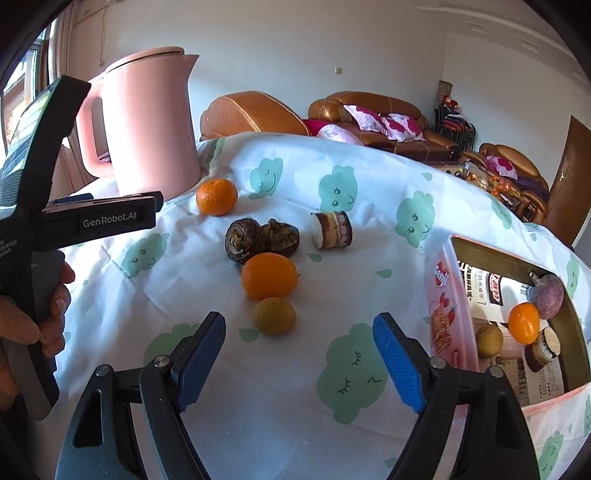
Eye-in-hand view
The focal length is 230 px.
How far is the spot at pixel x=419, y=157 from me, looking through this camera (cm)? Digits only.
212.9
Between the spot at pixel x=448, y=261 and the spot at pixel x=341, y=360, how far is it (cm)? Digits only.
10.8
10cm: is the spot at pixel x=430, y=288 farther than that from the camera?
yes
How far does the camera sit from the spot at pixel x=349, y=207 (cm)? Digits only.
24.4
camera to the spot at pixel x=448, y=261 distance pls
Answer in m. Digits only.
0.146
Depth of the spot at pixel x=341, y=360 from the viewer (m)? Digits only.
0.132
